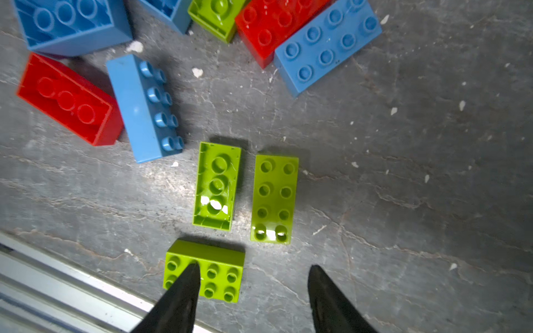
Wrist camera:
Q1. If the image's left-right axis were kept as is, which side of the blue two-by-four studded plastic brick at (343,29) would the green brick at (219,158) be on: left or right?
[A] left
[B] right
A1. A

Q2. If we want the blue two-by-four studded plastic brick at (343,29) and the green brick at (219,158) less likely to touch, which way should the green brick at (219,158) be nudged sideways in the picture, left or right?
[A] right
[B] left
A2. B

